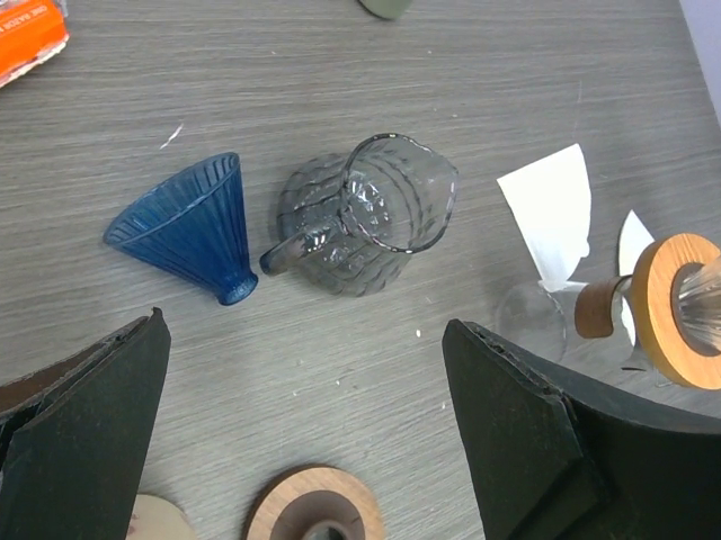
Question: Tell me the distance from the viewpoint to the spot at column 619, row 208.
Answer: 540 millimetres.

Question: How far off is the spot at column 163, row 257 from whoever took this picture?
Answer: 273 millimetres.

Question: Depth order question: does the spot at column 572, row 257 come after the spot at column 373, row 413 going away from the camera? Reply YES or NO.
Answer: YES.

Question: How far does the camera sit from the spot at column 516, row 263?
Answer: 462 millimetres.

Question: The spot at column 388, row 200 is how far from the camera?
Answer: 332 millimetres.

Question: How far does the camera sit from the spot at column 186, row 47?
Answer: 354 millimetres.

